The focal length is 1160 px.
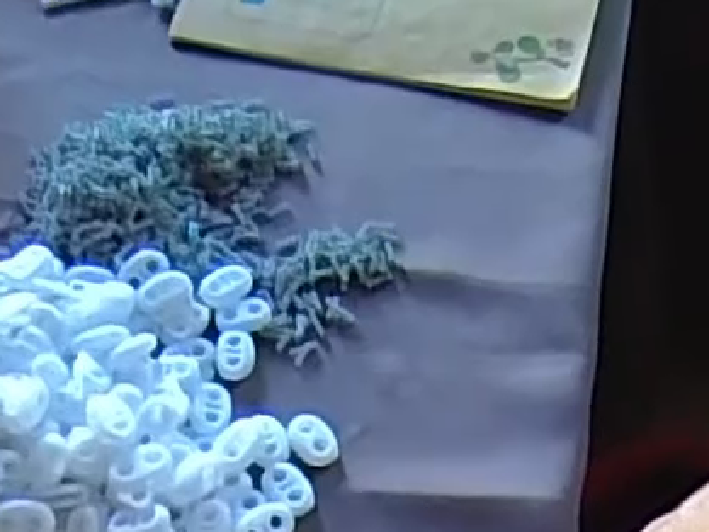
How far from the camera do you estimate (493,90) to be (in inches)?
22.68

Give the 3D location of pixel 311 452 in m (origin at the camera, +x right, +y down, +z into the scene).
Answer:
(-0.015, 0.070, 0.429)

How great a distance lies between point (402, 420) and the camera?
447mm

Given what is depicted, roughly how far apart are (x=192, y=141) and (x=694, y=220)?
0.36 metres

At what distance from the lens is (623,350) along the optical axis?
0.82m

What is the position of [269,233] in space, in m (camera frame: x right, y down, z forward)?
(-0.036, -0.013, 0.514)

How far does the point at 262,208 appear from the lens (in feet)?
1.72

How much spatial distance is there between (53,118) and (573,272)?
0.26 meters

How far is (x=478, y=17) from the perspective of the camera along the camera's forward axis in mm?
598

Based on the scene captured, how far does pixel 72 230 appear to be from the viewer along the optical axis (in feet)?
1.63

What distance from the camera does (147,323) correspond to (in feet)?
1.53

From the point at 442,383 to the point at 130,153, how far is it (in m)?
0.17

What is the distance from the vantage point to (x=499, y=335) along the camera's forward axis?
47.4 cm

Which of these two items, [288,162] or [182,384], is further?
[288,162]

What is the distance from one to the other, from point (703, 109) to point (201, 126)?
1.021 feet

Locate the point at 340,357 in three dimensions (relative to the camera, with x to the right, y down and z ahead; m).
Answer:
(-0.005, 0.038, 0.469)

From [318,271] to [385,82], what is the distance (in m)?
0.14

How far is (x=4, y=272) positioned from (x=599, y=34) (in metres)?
0.32

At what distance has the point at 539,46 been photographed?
1.937ft
